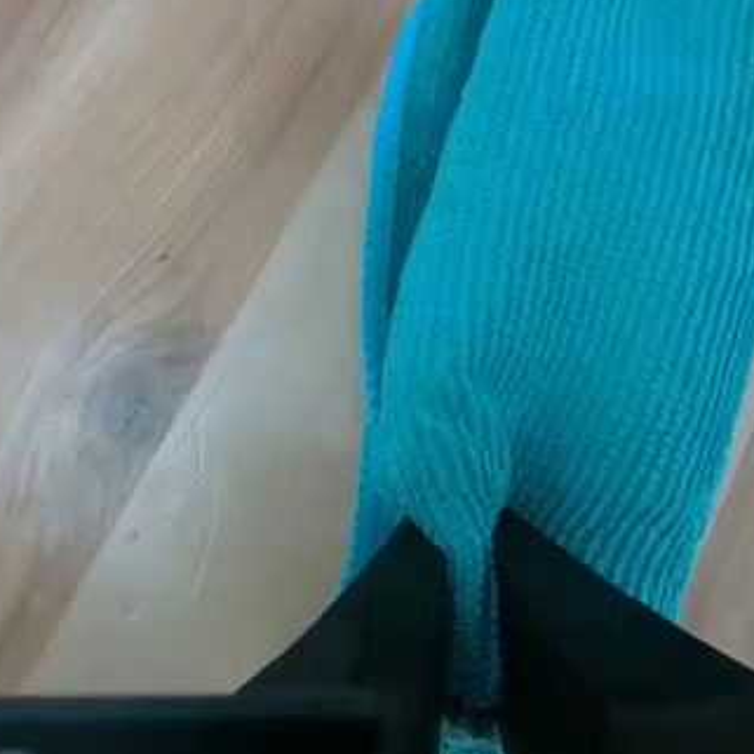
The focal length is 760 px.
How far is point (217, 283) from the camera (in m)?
0.118
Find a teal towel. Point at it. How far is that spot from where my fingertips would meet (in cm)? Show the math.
Where the fingertips would meet: at (455, 545), depth: about 11.0 cm
Teal towel: at (614, 311), depth: about 11.0 cm
Forward = object depth - fingertip depth = 11.0 - 11.0 = 0.0 cm
Right of the fingertips: about 2.3 cm
Down from the fingertips: about -3.4 cm
Distance = sqrt(forward^2 + right^2 + down^2) = sqrt(0.0^2 + 2.3^2 + (-3.4)^2) = 4.1 cm
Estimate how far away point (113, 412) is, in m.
0.114
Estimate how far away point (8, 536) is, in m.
0.110
